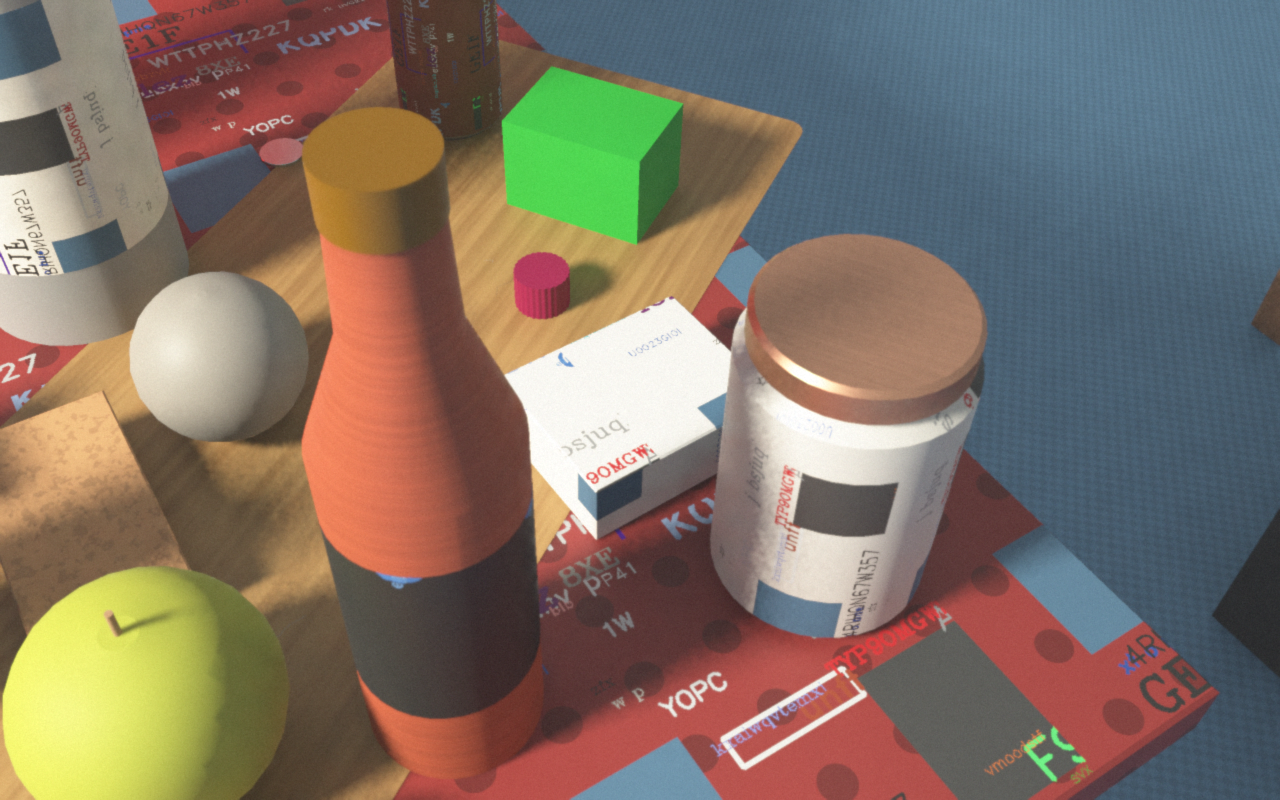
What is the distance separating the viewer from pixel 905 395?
37.3cm

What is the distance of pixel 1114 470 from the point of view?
1.50 metres

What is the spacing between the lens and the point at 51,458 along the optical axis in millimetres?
484

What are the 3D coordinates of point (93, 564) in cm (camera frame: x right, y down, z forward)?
(-19.1, 5.8, 45.2)

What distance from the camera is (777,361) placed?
382 millimetres

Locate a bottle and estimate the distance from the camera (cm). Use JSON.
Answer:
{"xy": [419, 461], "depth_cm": 31.6}

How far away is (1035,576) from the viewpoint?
487mm

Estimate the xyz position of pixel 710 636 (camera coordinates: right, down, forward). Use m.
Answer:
(0.025, 0.085, 0.466)

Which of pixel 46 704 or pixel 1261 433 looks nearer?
pixel 46 704

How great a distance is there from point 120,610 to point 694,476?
0.22 m

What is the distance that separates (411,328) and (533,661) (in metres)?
0.15

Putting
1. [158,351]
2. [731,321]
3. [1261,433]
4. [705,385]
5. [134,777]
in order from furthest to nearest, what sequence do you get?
[1261,433] > [731,321] > [705,385] > [158,351] > [134,777]

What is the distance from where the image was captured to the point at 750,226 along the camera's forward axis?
1780mm

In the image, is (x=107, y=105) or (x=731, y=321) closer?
(x=107, y=105)

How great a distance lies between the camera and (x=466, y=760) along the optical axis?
1.369 feet

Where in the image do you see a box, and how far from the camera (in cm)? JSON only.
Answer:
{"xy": [74, 506], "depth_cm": 46.9}

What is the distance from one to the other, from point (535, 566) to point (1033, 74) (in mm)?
1883

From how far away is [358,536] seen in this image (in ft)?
1.09

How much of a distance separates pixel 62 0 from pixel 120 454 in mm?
165
